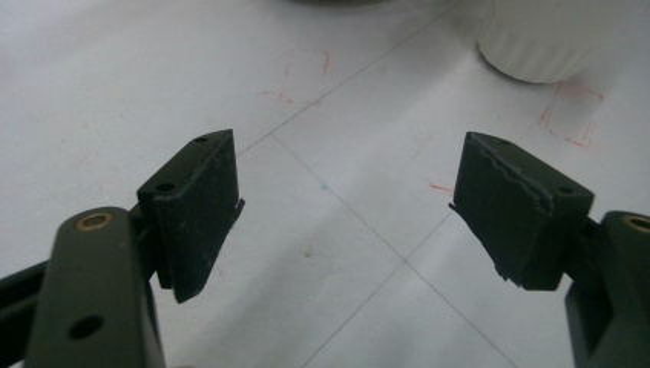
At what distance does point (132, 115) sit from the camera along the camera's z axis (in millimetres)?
180

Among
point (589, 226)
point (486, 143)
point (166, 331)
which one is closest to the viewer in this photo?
point (589, 226)

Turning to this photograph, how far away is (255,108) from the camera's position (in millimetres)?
184

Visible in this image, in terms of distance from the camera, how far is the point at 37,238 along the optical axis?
0.14 metres

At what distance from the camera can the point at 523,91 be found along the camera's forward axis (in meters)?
0.19

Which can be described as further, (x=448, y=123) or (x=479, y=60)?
(x=479, y=60)

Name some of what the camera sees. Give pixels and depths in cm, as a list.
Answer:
- cup [538, 40]: 16.8 cm

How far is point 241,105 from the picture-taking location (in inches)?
7.27

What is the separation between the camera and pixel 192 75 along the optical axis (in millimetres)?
195

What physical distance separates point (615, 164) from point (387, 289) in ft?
0.45

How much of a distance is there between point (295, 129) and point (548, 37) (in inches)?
5.33

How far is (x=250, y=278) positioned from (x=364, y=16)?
0.602 ft

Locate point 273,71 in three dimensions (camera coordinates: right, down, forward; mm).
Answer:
(-31, -67, 198)

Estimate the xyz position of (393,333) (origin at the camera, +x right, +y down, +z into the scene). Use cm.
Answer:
(2.7, 5.8, 13.0)

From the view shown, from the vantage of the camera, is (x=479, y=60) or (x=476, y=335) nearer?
(x=476, y=335)

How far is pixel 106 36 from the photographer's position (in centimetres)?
21.0

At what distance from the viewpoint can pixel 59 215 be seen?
15.1 centimetres

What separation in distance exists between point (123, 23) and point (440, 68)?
20.6 cm
